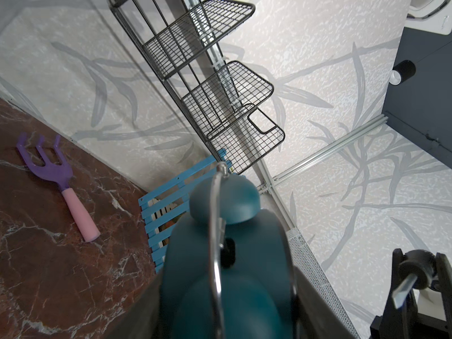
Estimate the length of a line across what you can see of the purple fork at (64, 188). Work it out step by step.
True size: about 20.9 cm
Opposite edges: (38, 141), (92, 240)
Size in pixels = sqrt((92 - 38)^2 + (240 - 141)^2) = 113 px
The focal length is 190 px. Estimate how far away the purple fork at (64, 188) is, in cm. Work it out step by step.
Depth = focal length * true size / size in pixels = 190 * 20.9 / 113 = 35.1 cm
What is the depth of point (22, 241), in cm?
27.6
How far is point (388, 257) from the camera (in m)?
0.608
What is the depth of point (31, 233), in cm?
29.1
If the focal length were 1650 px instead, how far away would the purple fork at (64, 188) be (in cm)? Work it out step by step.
Depth = focal length * true size / size in pixels = 1650 * 20.9 / 113 = 305.2 cm
